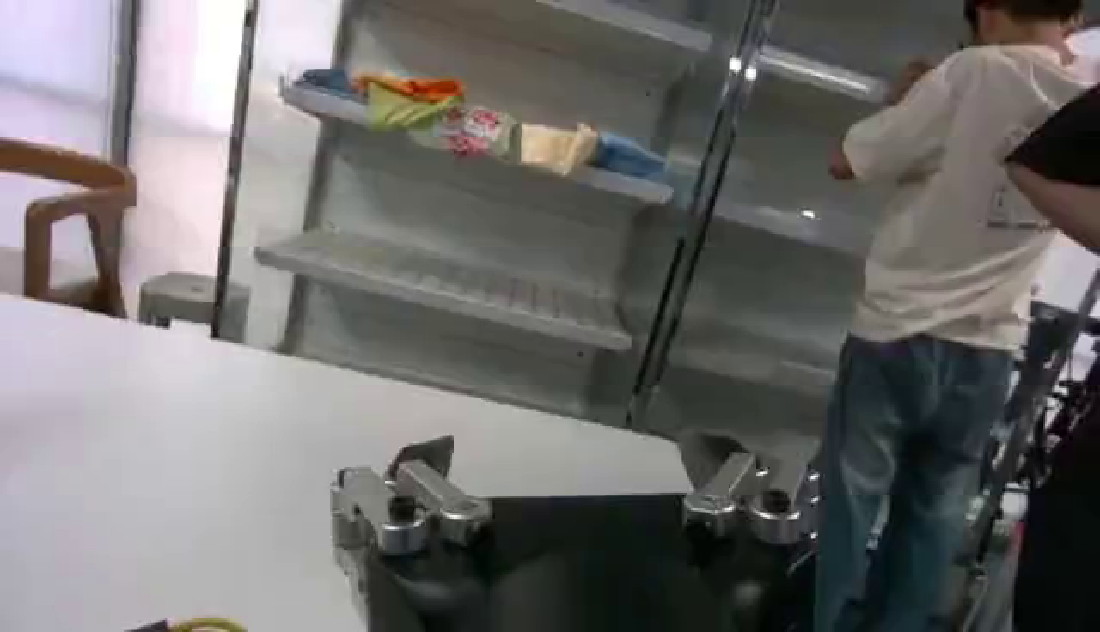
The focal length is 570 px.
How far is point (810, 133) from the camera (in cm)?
123.7
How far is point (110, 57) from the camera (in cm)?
171.8
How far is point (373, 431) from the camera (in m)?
0.536
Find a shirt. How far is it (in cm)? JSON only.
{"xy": [965, 237], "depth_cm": 98.9}
